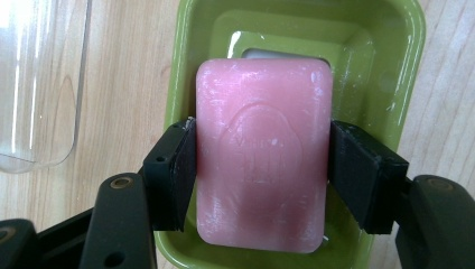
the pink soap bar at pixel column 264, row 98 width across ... 43 millimeters
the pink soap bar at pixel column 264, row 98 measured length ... 63 millimeters
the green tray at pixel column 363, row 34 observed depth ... 103 millimeters
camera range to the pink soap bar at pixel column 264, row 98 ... 77 millimeters
